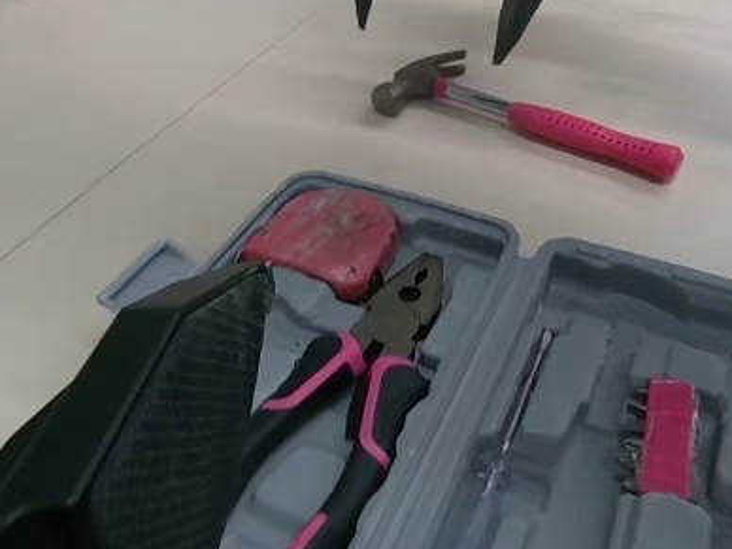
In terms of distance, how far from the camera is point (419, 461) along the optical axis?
25.5cm

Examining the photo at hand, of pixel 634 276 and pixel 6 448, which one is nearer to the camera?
pixel 6 448

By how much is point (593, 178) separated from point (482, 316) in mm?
133

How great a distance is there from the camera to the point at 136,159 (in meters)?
0.429

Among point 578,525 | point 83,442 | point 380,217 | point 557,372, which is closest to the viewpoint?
point 83,442

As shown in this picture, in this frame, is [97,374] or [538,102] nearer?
[97,374]

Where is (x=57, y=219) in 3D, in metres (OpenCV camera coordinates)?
(-0.154, -0.028, 0.393)

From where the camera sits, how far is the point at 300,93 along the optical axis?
0.470 m

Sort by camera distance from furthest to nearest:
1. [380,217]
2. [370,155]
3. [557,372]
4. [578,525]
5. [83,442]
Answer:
[370,155] > [380,217] > [557,372] > [578,525] > [83,442]

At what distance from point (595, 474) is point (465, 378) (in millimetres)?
57

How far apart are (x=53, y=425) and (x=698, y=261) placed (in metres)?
0.321

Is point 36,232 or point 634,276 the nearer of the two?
point 634,276

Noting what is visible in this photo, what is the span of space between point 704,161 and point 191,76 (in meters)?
0.327

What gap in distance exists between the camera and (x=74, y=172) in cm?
42.4

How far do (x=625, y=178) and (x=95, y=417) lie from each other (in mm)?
363

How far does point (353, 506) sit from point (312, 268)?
0.110 m

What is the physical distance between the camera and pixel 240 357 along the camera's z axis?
9.4 cm

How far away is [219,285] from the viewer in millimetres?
90

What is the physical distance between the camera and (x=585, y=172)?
1.281 feet

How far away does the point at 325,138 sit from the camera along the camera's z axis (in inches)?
16.97

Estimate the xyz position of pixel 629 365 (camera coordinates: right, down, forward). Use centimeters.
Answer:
(10.2, 3.5, 28.3)

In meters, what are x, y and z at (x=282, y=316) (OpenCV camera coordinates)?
(-0.033, 0.016, 0.311)

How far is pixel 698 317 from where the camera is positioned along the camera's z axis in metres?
0.296
